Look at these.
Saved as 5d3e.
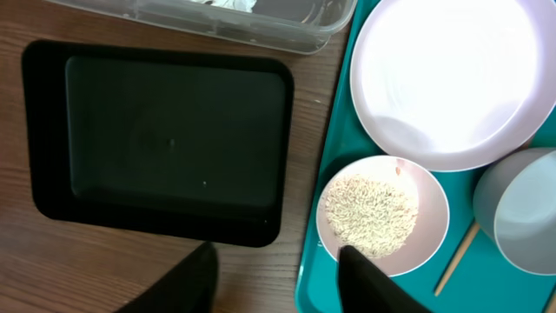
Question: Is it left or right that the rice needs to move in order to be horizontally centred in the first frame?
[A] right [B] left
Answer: B

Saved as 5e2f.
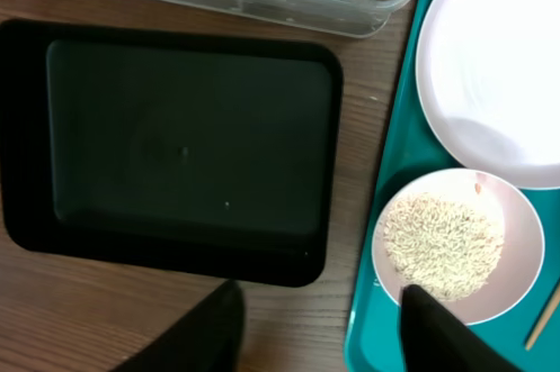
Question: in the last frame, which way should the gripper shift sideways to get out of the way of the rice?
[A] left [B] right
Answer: A

